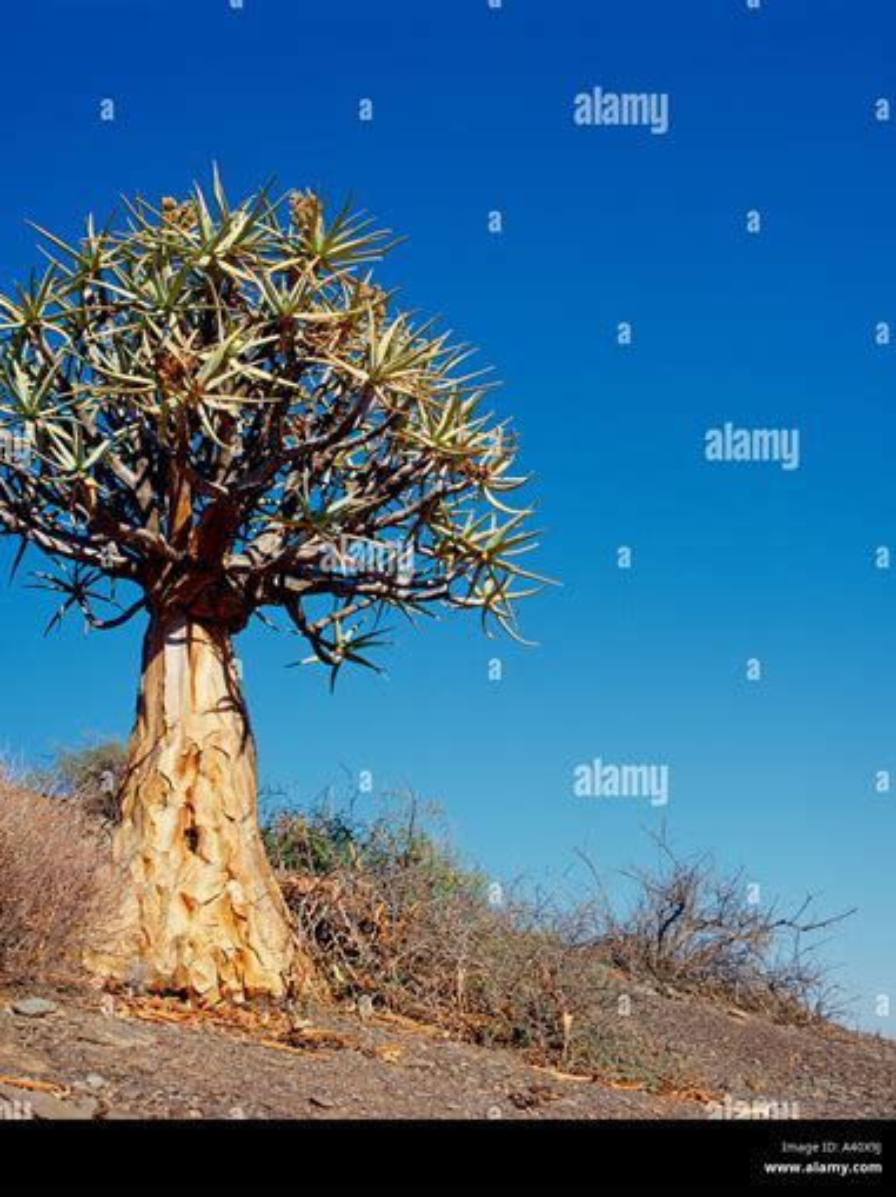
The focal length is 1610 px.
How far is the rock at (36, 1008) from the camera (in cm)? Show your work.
Opposite edges: (10, 1007), (57, 1007)
Real size ~ 25.2 cm
Apparent size = 57 - 10 = 47 px
Distance from the camera = focal length * real size / apparent size = 1610 * 25.2 / 47 = 863.2 cm
